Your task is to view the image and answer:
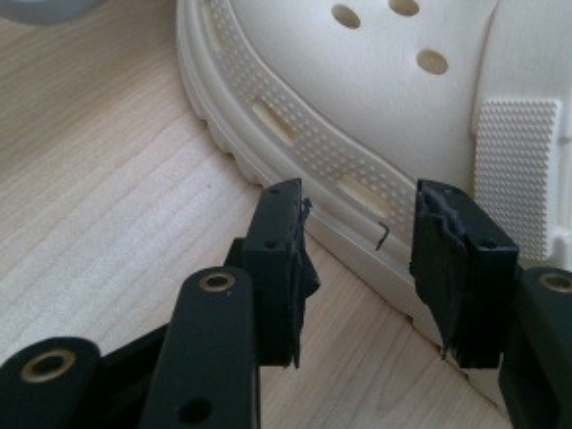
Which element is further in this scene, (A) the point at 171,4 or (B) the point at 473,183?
(A) the point at 171,4

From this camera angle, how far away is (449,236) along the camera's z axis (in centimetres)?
7.9

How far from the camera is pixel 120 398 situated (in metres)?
0.067

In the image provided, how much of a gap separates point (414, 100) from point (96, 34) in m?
0.129

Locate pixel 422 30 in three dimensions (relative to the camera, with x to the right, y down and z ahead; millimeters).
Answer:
(37, -50, 112)

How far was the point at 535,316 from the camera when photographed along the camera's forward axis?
0.208 ft

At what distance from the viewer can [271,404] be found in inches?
5.64

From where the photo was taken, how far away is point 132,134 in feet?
0.527

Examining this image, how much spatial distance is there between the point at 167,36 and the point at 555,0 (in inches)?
5.51

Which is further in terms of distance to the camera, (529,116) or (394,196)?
(394,196)

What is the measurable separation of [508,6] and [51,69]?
153mm

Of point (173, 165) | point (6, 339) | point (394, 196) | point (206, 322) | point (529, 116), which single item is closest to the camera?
point (206, 322)

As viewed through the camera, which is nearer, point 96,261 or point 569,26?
point 569,26

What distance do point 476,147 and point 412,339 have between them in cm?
8.8

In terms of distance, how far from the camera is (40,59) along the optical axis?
162 mm

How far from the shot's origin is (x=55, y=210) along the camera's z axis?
14.8cm

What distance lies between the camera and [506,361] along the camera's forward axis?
0.073 m

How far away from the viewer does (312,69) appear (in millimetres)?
118

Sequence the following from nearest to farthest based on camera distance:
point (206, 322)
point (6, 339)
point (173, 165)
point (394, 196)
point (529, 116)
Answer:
point (206, 322)
point (529, 116)
point (394, 196)
point (6, 339)
point (173, 165)

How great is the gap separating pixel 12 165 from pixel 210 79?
2.89 inches

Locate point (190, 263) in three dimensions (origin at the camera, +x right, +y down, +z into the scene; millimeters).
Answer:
(-33, 17, 152)

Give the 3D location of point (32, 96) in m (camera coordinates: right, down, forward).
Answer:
(-0.090, -0.042, 0.158)

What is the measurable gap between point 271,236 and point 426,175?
1.56 inches
